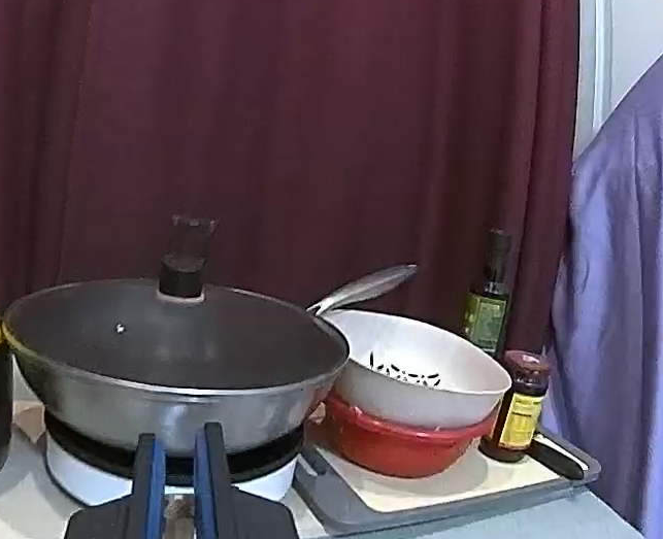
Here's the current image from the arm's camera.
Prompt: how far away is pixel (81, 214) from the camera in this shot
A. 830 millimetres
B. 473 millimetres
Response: A.

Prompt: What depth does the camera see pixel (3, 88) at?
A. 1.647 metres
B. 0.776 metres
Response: B.

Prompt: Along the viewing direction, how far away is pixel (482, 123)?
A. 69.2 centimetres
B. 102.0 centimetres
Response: B.

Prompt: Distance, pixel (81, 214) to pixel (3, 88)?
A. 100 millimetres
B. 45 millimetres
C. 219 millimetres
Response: C.

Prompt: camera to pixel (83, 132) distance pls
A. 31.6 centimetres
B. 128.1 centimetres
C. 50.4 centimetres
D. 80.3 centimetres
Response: D.

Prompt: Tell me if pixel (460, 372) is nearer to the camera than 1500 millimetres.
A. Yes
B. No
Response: A.

